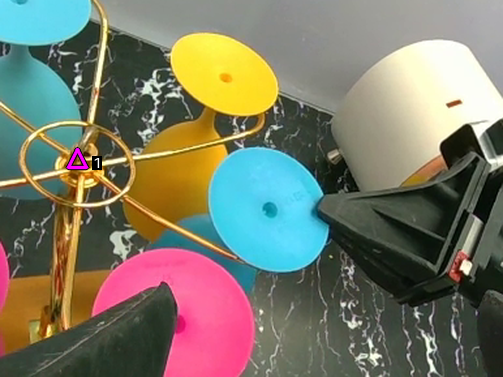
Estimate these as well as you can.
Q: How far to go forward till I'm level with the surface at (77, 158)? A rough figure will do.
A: 118 millimeters ahead.
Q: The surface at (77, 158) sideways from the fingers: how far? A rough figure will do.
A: I'd say 132 millimeters left.
